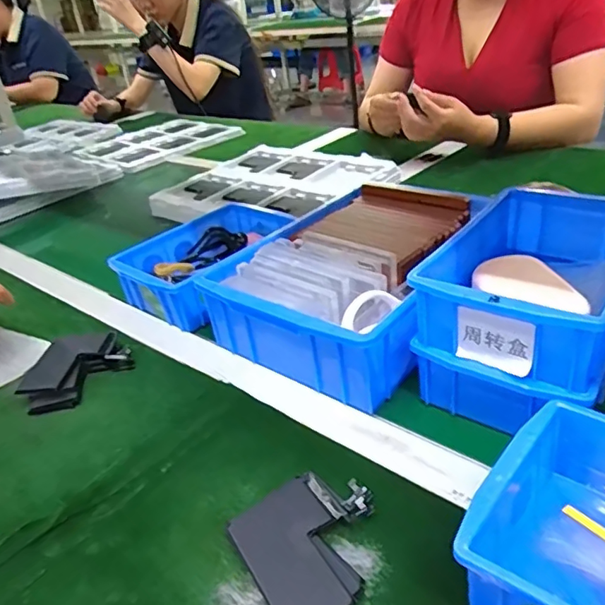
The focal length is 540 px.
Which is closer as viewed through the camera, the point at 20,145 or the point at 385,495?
the point at 385,495

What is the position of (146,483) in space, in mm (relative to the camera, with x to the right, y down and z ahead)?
(-118, 137, 408)

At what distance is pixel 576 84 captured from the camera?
0.94 m

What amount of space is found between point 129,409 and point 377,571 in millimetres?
267

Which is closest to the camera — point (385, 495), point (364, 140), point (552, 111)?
point (385, 495)

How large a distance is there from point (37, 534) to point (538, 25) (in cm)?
103.1

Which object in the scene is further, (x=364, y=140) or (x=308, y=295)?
(x=364, y=140)

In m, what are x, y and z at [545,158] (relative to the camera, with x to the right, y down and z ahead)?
(0.421, -0.249, 0.937)

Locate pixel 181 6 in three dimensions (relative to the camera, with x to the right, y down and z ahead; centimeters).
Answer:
(-36.9, -90.7, 167.5)

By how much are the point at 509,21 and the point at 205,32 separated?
106.7cm

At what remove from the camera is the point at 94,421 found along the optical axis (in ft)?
1.58

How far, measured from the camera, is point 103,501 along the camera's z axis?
39.7cm

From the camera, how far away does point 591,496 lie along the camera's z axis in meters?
0.34

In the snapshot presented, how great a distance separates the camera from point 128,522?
0.38 m

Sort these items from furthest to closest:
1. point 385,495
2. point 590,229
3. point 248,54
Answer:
point 248,54
point 590,229
point 385,495

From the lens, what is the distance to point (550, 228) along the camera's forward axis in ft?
1.61

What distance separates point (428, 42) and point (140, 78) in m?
1.18

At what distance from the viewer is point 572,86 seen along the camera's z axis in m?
0.95

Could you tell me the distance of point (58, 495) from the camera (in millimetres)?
405

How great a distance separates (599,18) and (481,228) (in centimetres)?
68.9

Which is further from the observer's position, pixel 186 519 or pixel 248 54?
pixel 248 54

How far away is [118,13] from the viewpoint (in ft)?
4.97

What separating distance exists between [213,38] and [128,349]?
56.51 inches
